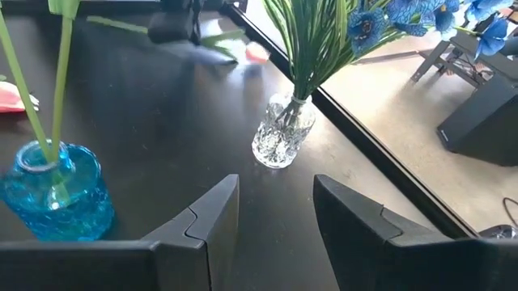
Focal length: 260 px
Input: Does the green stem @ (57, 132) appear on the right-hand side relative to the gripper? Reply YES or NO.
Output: NO
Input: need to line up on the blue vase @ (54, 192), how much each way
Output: Move 156 mm to the left and 43 mm down to align with the blue vase @ (54, 192).
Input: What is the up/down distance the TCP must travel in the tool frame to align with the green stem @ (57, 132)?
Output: That's 4 mm up, gripper frame.
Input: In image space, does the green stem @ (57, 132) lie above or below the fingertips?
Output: The green stem @ (57, 132) appears above the fingertips in the camera image.
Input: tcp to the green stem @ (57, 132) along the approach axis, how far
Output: 63 mm along the approach axis.
